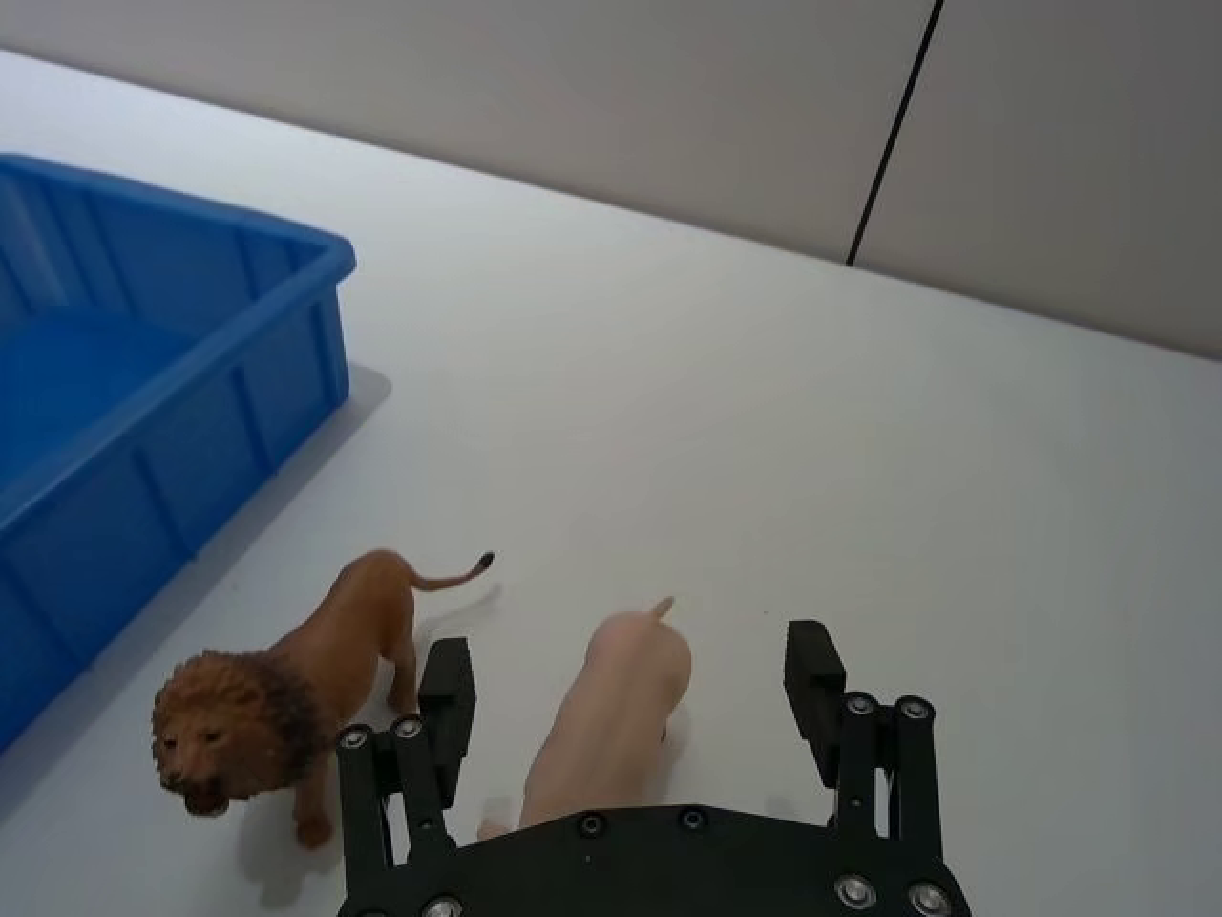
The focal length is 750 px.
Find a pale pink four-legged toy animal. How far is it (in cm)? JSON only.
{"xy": [611, 719], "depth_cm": 18.4}
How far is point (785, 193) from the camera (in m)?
0.478
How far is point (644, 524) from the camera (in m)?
0.299
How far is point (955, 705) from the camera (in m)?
0.252
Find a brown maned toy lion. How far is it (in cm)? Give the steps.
Location: (306, 679)
Endpoints: (206, 816), (394, 553)
Size in the image = √((394 - 206)² + (816 - 553)²) = 323 px
Physical size ≈ 7.9 cm
Distance = focal length × physical size / size in the image = 750 × 7.9 / 323 = 18.3 cm
